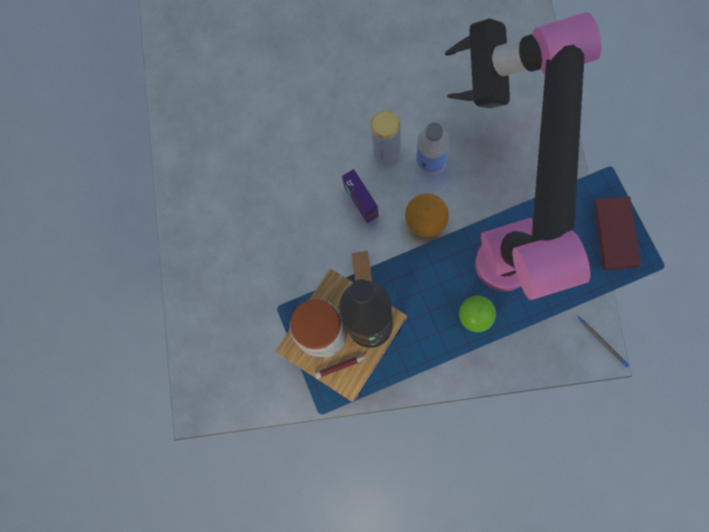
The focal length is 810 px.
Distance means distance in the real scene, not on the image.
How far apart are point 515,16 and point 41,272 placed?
1466 millimetres

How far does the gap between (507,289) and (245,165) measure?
55.5 cm

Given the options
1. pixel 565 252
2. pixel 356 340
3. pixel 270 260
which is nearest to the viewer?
pixel 565 252

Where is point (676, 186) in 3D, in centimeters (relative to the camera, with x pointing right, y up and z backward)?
(88.6, 21.8, -222.7)

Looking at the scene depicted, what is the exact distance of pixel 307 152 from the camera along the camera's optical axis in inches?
62.06

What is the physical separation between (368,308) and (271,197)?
51.2 centimetres

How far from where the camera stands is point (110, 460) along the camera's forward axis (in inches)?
84.60

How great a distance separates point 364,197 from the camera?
1475 millimetres

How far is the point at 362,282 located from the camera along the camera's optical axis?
107.3 centimetres

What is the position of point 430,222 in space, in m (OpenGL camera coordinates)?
(0.136, 0.079, -1.459)

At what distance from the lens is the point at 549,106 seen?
1.237 meters

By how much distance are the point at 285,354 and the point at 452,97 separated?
0.548 m

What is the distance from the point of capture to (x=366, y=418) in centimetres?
213.4

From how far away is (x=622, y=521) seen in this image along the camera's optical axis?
2040 mm

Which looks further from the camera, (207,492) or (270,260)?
(207,492)

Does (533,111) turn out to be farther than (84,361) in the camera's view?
No

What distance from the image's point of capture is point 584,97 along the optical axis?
230.1cm
